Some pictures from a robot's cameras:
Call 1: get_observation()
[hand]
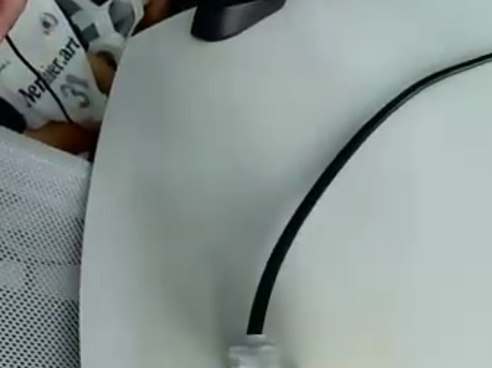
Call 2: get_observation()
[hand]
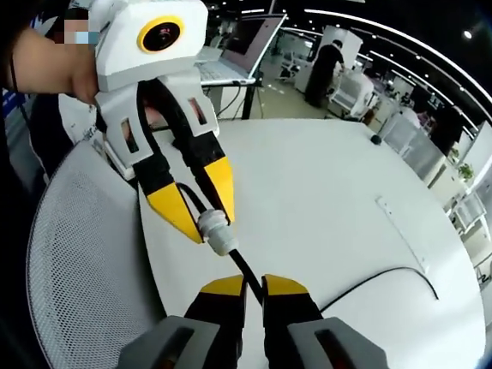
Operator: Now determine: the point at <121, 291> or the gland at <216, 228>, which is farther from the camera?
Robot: the point at <121, 291>
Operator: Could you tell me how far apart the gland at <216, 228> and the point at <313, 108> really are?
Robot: 3.381m
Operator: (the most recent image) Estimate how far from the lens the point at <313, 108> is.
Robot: 2.923m
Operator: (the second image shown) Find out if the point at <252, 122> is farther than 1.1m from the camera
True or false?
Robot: false
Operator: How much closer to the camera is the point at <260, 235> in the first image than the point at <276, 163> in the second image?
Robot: 0.302m
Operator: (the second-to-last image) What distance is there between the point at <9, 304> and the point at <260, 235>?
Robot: 0.171m
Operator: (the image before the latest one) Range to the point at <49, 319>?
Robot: 0.165m
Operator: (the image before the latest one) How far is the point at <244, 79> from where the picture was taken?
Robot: 0.221m
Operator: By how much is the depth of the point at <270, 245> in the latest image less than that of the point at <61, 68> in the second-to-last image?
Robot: 0.205m
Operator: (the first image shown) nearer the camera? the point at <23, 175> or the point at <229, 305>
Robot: the point at <229, 305>
